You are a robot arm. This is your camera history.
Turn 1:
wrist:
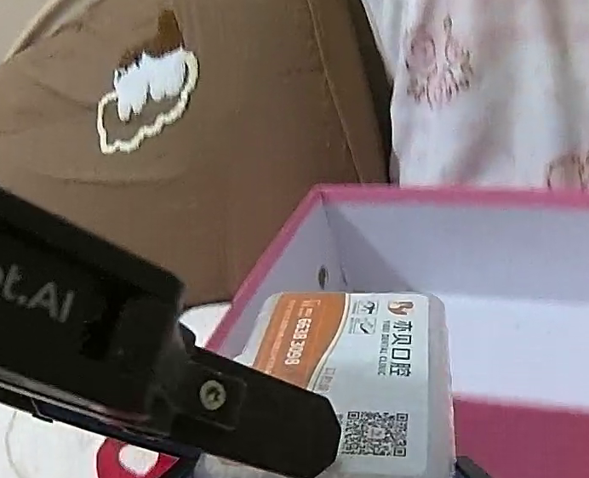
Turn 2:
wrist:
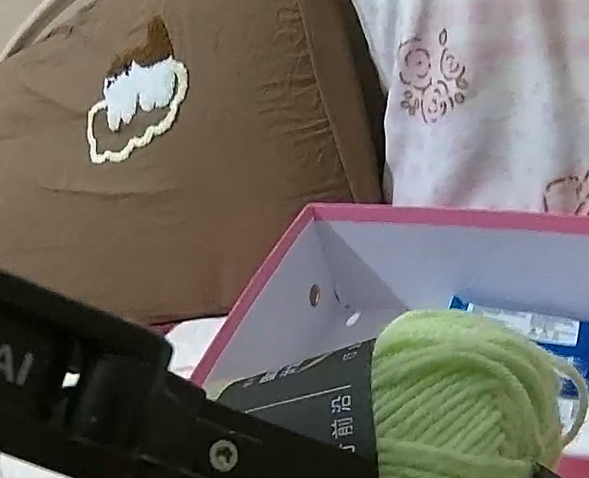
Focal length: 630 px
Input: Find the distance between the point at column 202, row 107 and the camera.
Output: 0.541 m
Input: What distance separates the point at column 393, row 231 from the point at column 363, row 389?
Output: 0.381 m
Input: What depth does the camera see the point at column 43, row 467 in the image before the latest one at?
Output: 0.483 m
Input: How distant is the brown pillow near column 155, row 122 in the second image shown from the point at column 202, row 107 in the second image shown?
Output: 0.054 m
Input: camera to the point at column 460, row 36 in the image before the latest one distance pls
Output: 0.458 m
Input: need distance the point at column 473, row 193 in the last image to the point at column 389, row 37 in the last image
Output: 0.146 m
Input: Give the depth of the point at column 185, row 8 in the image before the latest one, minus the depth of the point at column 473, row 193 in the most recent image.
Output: 0.082 m
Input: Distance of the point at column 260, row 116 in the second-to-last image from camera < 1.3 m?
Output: yes
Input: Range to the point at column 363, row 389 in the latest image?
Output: 0.115 m
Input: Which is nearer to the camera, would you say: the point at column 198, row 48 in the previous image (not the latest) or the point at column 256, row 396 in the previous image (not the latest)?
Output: the point at column 256, row 396 in the previous image (not the latest)
